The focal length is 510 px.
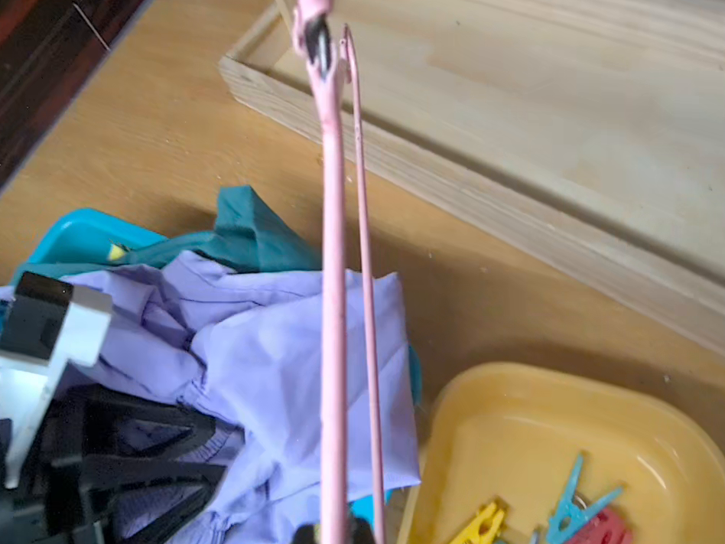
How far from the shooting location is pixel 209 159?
568mm

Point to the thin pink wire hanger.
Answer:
(333, 278)

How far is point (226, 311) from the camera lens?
293 mm

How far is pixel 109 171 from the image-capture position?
23.62 inches

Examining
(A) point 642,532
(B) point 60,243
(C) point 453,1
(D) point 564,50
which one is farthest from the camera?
(C) point 453,1

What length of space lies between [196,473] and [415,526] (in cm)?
14.5

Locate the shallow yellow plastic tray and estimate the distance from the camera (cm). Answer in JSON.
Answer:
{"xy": [566, 430], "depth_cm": 36.5}

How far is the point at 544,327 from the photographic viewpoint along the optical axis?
16.02 inches

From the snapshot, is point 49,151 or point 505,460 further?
point 49,151

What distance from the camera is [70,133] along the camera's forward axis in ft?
2.133

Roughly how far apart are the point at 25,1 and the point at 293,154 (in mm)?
470

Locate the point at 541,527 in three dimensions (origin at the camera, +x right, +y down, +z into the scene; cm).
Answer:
(11.3, 15.2, 34.6)

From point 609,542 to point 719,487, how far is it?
71mm

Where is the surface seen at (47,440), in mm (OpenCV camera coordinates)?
(-150, 74, 233)

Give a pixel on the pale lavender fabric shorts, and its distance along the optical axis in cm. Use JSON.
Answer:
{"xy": [271, 359], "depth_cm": 26.9}

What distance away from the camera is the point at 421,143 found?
0.500 meters

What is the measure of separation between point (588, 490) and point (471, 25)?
423 mm

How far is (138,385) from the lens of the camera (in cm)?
26.3

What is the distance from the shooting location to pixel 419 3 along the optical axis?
0.582m

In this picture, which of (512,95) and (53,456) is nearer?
(53,456)
